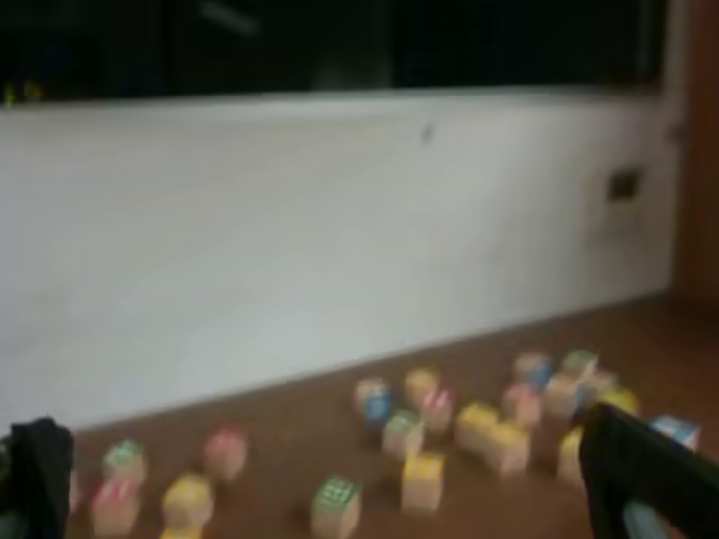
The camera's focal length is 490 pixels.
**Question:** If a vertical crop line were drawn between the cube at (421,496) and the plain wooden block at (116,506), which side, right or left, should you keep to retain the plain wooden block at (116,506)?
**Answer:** Left.

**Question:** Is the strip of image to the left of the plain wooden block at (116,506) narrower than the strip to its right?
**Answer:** Yes.

